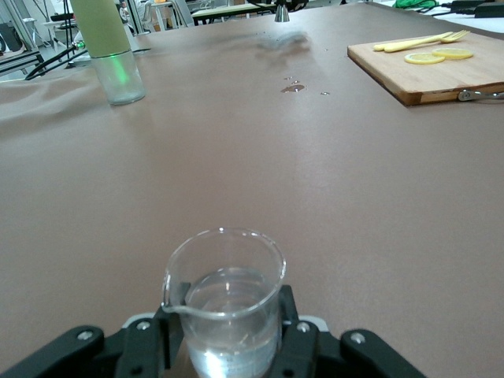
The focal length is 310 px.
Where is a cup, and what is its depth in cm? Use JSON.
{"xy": [224, 276], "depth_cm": 16.6}
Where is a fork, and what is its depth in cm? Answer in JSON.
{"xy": [449, 37], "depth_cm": 56.4}
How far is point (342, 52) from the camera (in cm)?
67.0
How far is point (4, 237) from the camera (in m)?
0.260
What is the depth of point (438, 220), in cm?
21.2
